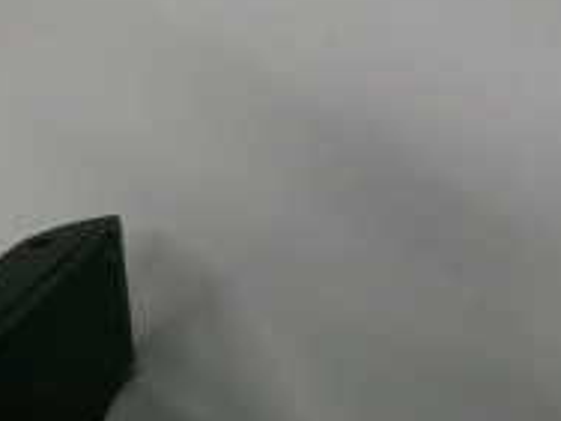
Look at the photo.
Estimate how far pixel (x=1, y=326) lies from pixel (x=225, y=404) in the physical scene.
0.043 m
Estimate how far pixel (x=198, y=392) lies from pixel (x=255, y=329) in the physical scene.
0.012 m
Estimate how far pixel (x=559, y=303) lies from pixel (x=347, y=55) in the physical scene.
0.060 m
